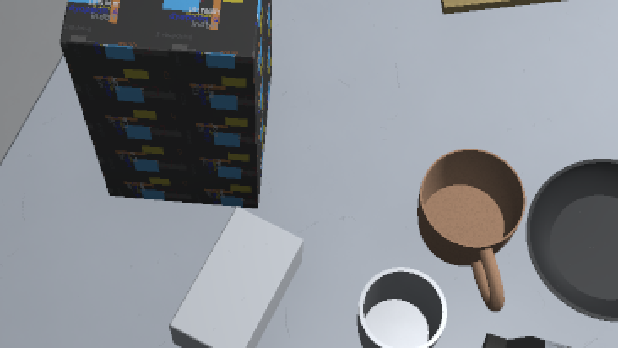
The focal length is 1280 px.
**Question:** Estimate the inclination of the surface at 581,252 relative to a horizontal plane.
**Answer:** 0 degrees

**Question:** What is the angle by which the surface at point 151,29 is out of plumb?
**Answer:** 90 degrees

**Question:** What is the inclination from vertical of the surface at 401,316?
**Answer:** 90 degrees

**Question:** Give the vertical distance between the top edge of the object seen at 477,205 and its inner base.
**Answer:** 56 mm

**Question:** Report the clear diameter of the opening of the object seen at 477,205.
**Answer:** 70 mm

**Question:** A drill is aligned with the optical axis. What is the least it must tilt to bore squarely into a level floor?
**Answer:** 22 degrees

